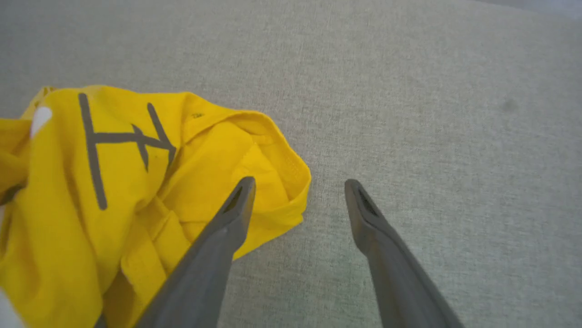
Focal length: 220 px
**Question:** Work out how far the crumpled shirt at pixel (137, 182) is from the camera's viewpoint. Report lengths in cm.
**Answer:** 9.5 centimetres from the camera.

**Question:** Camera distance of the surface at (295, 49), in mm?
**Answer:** Depth: 172 millimetres.

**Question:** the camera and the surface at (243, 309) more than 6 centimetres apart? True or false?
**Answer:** true

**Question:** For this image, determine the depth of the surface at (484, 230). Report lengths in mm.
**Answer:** Looks like 124 millimetres.

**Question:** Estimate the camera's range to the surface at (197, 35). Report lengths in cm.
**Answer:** Depth: 18.0 centimetres.

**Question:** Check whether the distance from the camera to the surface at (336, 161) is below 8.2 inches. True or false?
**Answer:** true

